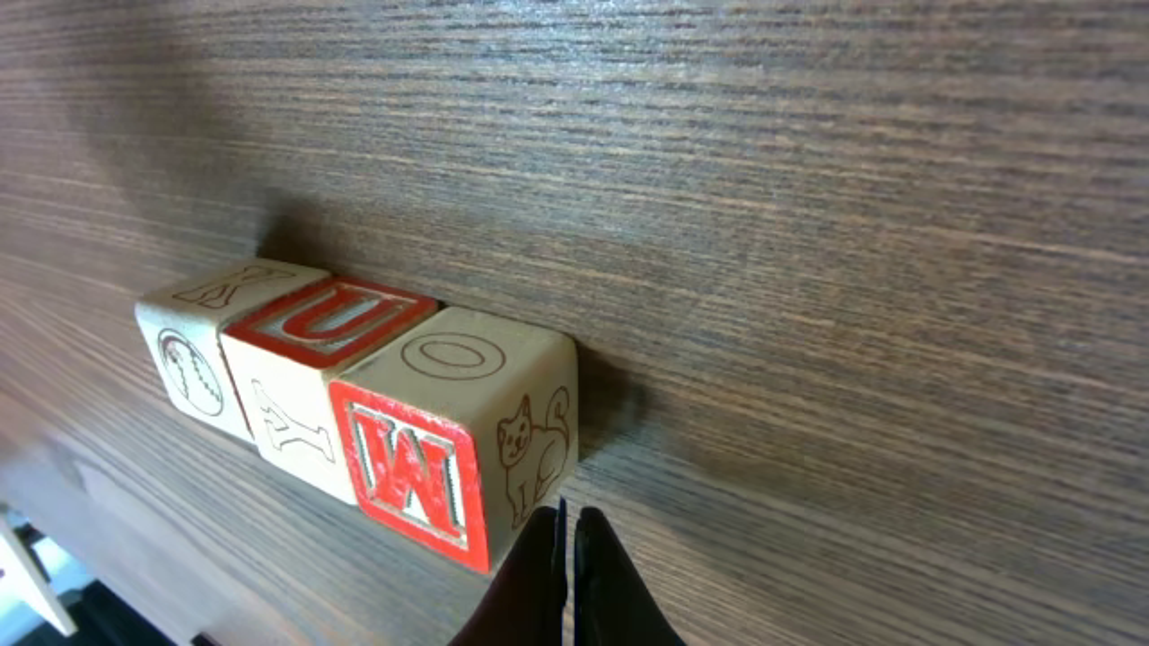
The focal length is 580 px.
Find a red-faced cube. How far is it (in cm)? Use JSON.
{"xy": [456, 402], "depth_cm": 8.6}
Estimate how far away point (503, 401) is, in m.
0.088
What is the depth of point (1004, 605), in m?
0.084
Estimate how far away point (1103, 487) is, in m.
0.071
